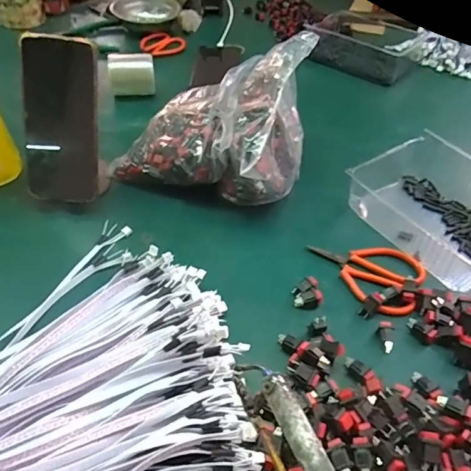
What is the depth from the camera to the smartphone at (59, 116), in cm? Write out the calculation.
Opposite edges: (59, 34), (61, 202)
Physical size across the line of sight ≈ 17.6 cm
Size in the image = √((61 − 59)² + (202 − 34)²) = 168 px
Focal length ≈ 450 px
Depth = focal length × physical size / size in the image = 450 × 17.6 / 168 = 47.1 cm
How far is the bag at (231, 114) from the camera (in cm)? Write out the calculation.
Opposite edges: (110, 163), (301, 163)
Physical size across the line of sight ≈ 22.0 cm
Size in the image = 301 − 110 = 191 px
Depth = focal length × physical size / size in the image = 450 × 22.0 / 191 = 51.8 cm
